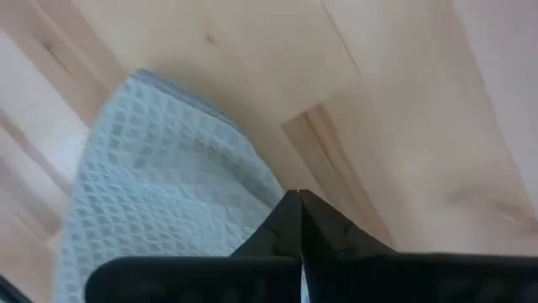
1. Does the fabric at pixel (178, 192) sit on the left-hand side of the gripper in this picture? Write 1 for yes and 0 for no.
1
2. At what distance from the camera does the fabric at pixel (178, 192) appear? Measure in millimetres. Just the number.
134
